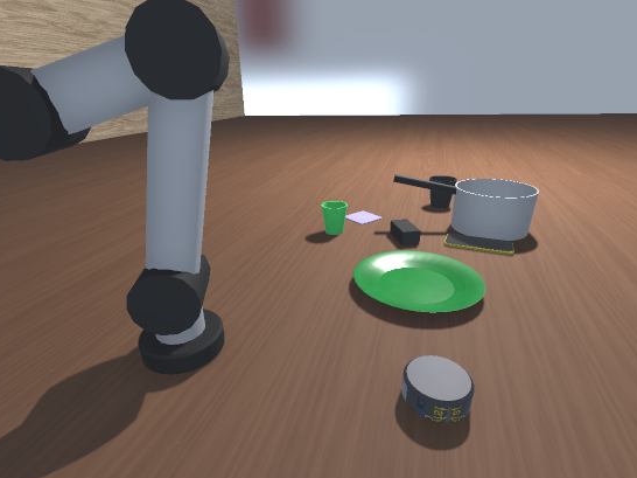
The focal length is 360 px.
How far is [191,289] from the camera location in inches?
18.52

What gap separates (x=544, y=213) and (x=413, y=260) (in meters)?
0.585

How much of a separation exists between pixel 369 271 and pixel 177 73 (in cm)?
52.7

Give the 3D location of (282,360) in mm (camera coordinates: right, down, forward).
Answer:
(-53, 182, 535)

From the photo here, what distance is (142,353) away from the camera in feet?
1.667

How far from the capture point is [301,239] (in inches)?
38.13

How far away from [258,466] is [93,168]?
79.97 inches

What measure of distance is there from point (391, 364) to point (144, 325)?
353 millimetres

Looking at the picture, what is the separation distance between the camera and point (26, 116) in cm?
37.0

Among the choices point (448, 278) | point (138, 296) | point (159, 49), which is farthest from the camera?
point (448, 278)

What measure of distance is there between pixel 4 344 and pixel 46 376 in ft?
0.471

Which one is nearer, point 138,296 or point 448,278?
point 138,296

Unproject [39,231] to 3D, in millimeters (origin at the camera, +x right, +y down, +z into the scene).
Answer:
(-838, -21, 1050)

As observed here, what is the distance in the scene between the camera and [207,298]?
69.7 cm

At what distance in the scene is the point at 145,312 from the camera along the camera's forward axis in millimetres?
473

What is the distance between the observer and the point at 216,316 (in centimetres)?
58.2

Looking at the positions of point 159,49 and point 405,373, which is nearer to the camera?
point 159,49

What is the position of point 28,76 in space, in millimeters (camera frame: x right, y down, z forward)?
(-303, -170, 368)

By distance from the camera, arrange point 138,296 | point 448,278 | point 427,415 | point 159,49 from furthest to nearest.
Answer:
point 448,278 → point 138,296 → point 427,415 → point 159,49

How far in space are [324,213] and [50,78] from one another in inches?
26.59

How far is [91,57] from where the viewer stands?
1.242ft

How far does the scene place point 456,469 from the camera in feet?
1.252

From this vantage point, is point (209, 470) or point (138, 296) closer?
point (209, 470)
